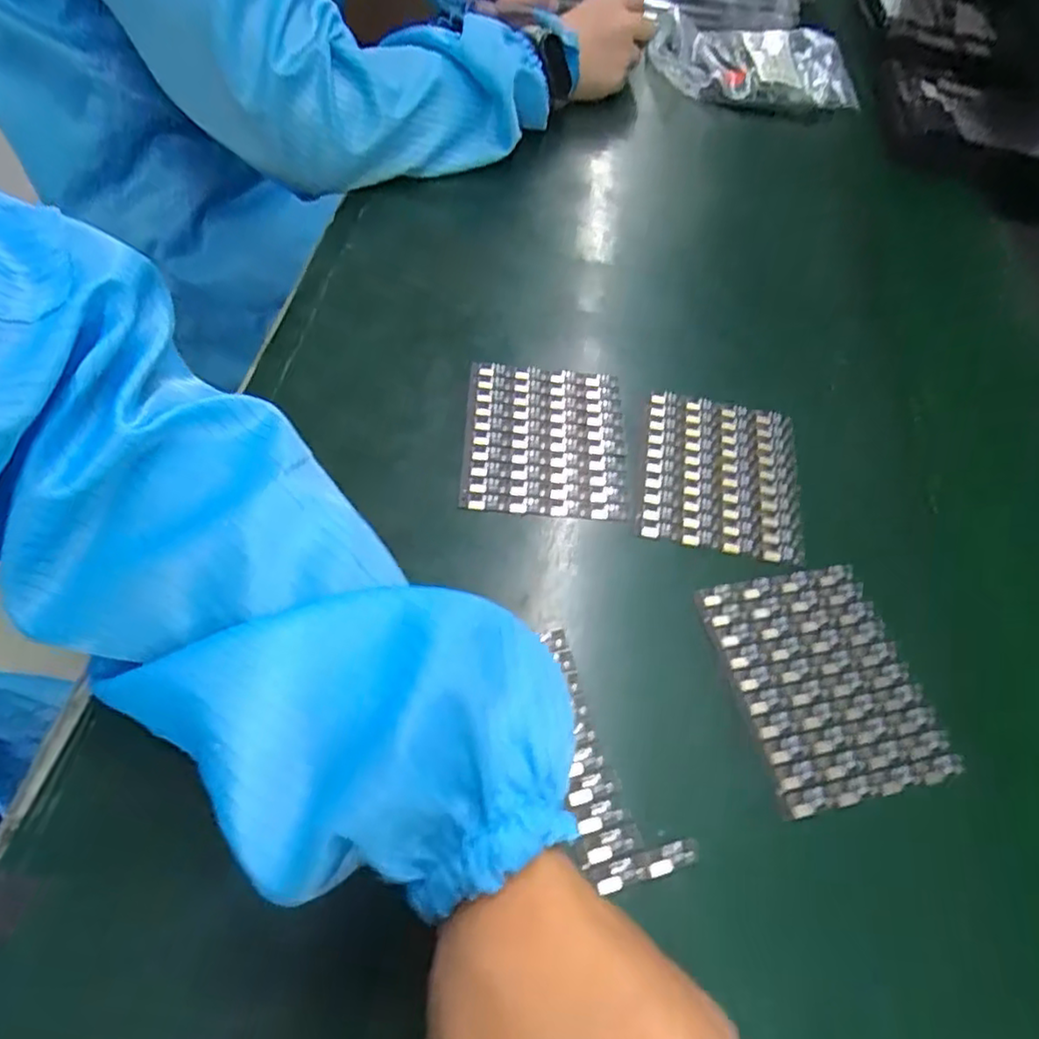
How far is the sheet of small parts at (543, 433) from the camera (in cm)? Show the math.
Opposite edges: (464, 449), (626, 448)
Physical size: about 8.5 cm
Apparent size = sqrt((626 - 464)^2 + (449 - 448)^2) = 162 px
Focal length: about 680 px
Depth = focal length * physical size / apparent size = 680 * 8.5 / 162 = 35.7 cm
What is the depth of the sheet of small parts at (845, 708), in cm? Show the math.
Opposite edges: (781, 574), (877, 797)
Physical size: about 10.5 cm
Apparent size = sqrt((877 - 781)^2 + (797 - 574)^2) = 243 px
Depth = focal length * physical size / apparent size = 680 * 10.5 / 243 = 29.4 cm
